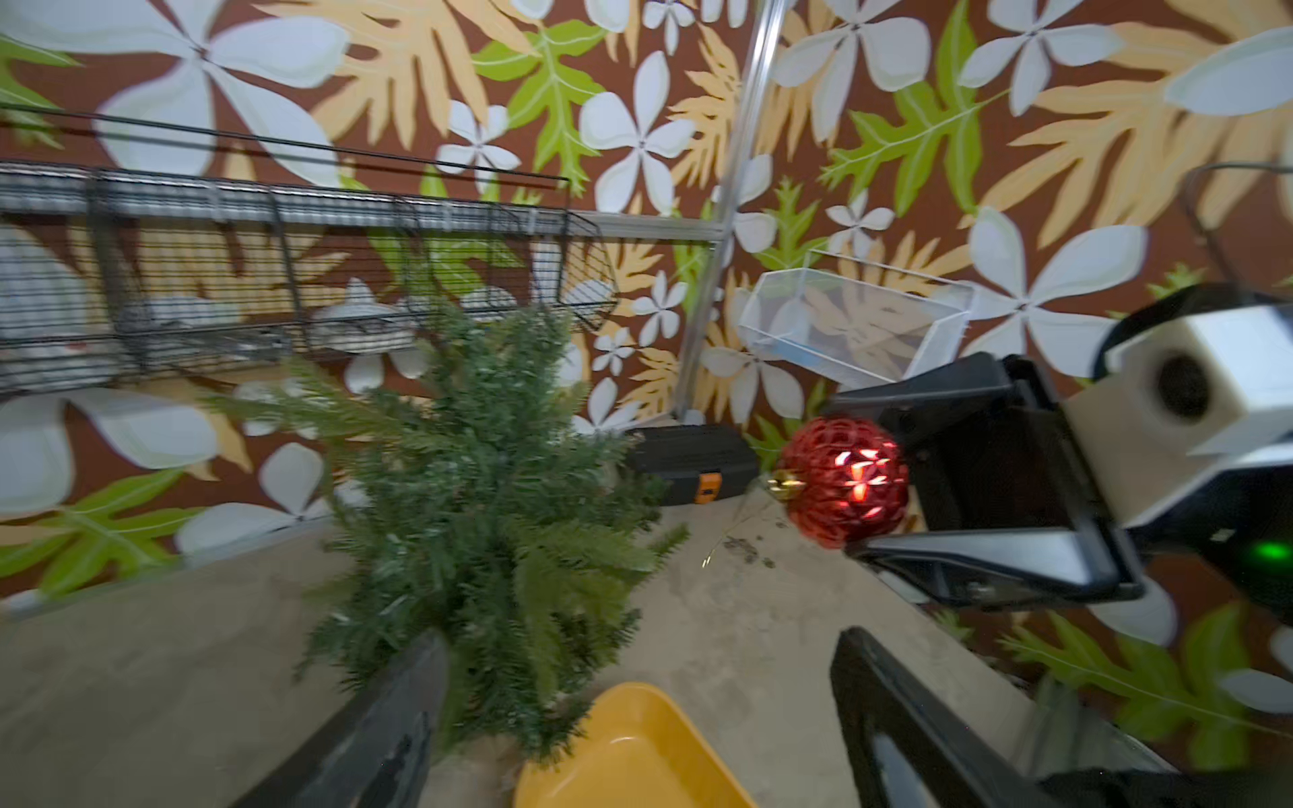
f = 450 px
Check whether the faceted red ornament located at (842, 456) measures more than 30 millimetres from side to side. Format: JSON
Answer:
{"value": true}
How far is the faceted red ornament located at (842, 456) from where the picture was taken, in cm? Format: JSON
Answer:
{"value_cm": 18.2}
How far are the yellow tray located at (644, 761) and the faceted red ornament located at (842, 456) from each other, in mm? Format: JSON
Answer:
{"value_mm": 411}
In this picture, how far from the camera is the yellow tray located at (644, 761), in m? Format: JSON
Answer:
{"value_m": 0.441}
